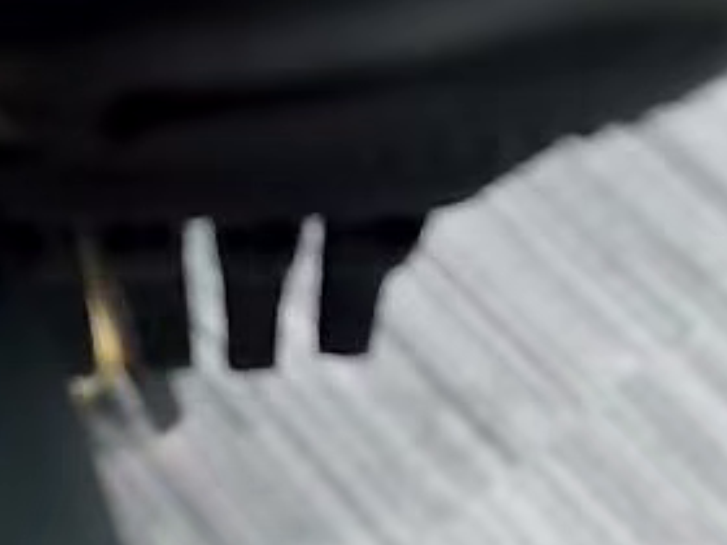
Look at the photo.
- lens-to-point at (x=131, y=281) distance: 10.0 centimeters
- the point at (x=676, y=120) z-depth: 79.1 centimeters
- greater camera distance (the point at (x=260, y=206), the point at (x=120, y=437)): the point at (x=120, y=437)
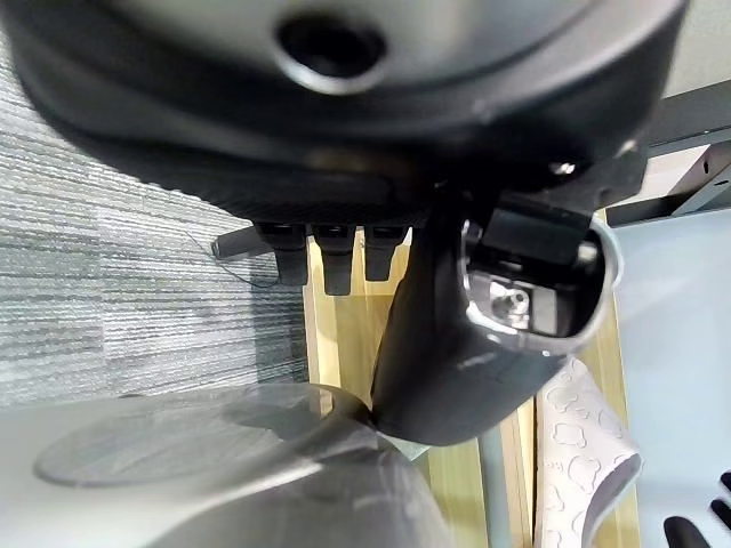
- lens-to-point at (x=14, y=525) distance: 8.5 centimeters
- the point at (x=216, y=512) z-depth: 8.4 centimeters
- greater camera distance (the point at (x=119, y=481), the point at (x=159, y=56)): the point at (x=119, y=481)
